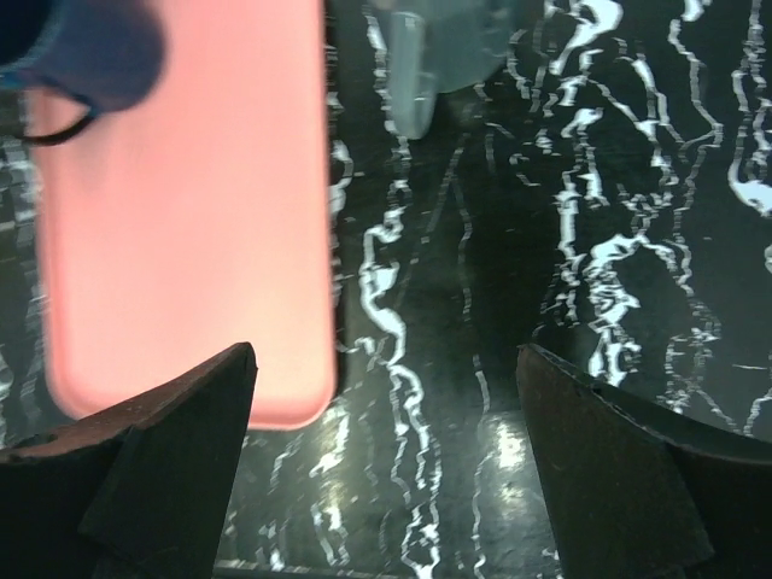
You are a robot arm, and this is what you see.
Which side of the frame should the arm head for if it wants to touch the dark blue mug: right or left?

left

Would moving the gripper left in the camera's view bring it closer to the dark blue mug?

yes

